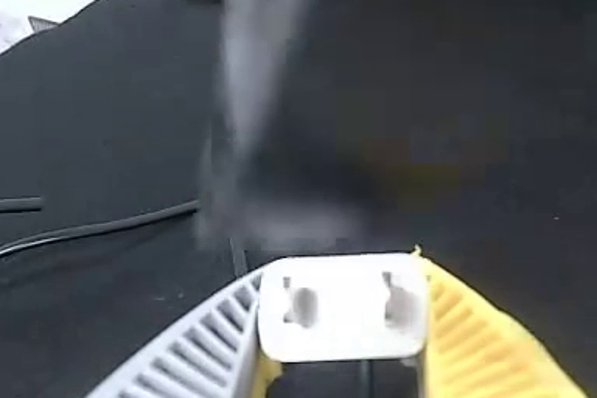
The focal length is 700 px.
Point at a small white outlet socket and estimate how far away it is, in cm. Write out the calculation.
Location: (342, 308)
Opposite edges: (256, 311), (426, 305)
Span in the image = √((426 − 256)² + (311 − 305)²) = 170 px
Physical span ≈ 2.6 cm
Distance from the camera = focal length × physical span / span in the image = 700 × 2.6 / 170 = 10.7 cm
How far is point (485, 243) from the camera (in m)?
0.28
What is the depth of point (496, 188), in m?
0.31
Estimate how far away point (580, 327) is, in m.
0.25
